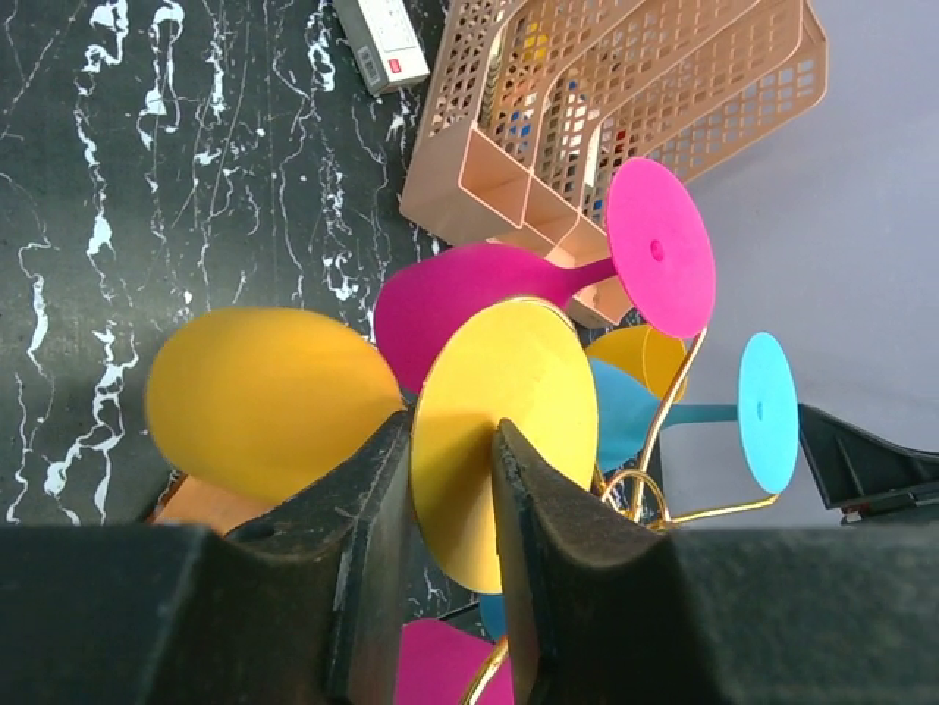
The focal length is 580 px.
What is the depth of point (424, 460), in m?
0.126
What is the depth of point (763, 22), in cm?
60.9
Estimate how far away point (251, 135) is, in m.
0.464
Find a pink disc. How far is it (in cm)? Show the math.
Position in the image: (660, 243)
Edges: (626, 162), (695, 334)
Span in the image = √((695 - 626)² + (334 - 162)²) = 185 px
Physical span ≈ 7.3 cm
Distance = focal length · physical span / span in the image = 580 · 7.3 / 185 = 22.9 cm
